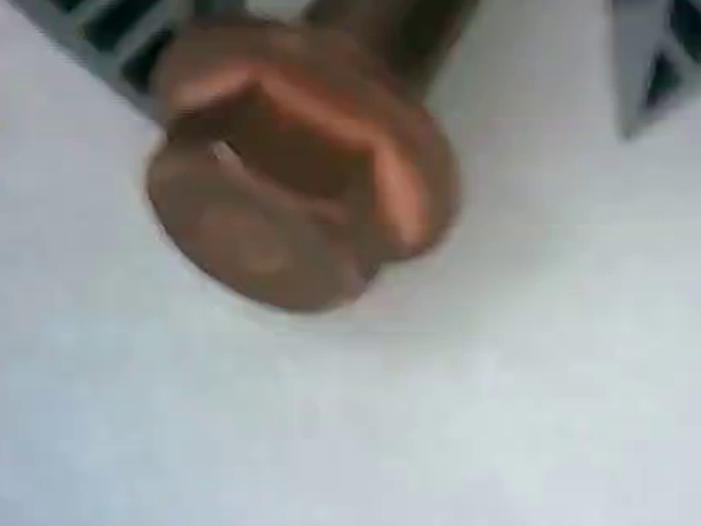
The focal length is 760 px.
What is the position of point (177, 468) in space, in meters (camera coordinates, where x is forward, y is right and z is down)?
(0.134, -0.031, 0.036)

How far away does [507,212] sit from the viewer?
11.3 centimetres

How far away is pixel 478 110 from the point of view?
107 millimetres

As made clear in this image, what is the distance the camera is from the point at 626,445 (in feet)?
0.432

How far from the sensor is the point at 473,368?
0.411ft

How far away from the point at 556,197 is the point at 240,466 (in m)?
0.071

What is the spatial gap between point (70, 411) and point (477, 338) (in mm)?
70

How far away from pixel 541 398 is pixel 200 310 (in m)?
0.059

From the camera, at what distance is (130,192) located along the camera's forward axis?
112 millimetres

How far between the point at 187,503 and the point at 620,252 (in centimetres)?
8.6

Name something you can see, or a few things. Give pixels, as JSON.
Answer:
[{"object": "bolt", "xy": [305, 188]}]

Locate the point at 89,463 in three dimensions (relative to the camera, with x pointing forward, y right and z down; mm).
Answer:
(133, -46, 35)

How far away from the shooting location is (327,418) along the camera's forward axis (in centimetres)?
12.9

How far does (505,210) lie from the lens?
113 millimetres

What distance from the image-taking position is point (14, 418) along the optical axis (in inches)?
5.06
